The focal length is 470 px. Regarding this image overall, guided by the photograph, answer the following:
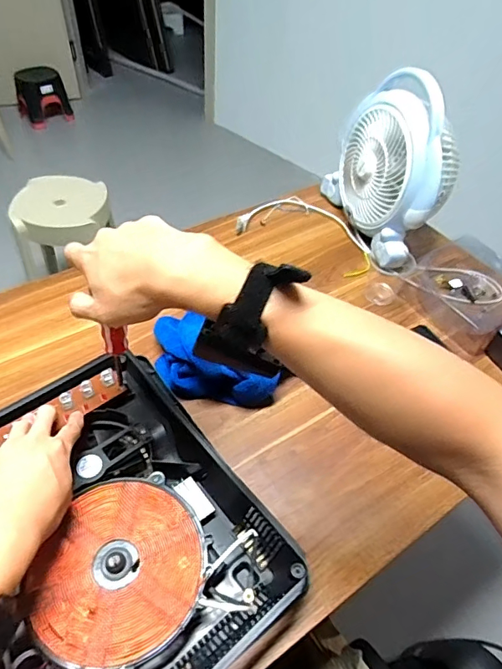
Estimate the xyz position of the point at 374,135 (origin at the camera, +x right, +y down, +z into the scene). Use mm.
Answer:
(203, -328, 769)

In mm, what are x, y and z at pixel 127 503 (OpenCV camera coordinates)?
(-121, 165, 457)

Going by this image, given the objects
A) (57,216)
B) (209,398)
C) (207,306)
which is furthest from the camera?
(57,216)

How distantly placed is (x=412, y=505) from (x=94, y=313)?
404 mm

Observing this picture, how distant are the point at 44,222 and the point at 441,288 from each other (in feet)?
3.490

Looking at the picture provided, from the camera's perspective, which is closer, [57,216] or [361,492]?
[361,492]

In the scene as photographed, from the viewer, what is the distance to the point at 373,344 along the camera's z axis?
0.307m

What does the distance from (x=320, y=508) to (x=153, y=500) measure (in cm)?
18.6

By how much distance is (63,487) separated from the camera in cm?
40.5

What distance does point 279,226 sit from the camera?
86.9cm

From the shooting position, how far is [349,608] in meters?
0.834

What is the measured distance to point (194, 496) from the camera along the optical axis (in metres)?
0.489

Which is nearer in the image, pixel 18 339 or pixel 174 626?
pixel 174 626

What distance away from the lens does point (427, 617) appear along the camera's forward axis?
775 mm

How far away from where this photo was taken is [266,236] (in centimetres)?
84.6

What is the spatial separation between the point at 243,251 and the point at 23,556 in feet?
1.926

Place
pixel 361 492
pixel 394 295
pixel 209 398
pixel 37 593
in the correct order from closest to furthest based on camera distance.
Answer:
pixel 37 593
pixel 361 492
pixel 209 398
pixel 394 295

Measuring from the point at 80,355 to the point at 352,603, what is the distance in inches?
25.34

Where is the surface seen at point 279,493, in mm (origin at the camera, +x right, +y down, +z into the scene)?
(33, 180, 528)

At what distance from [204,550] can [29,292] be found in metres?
0.483

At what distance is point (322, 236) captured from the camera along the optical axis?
2.808 feet

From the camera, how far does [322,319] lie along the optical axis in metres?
0.312

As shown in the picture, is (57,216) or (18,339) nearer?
(18,339)
